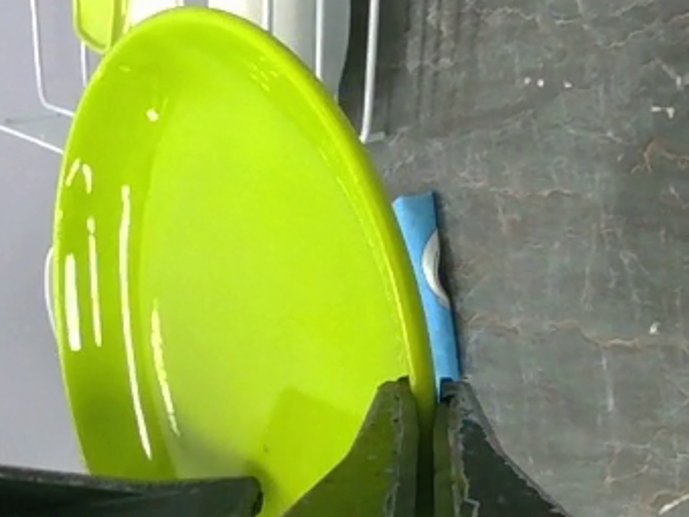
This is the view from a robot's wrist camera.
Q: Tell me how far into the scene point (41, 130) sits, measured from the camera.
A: Approx. 28 inches.
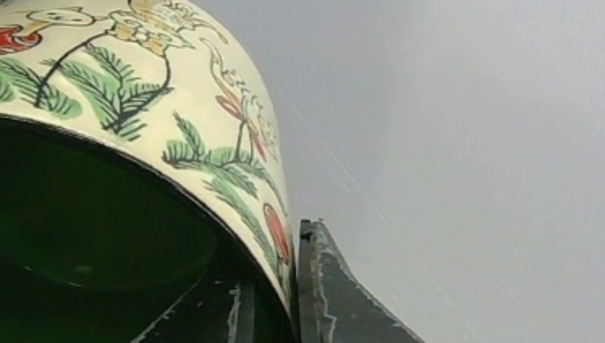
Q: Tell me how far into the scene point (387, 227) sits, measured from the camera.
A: Approx. 28 inches.
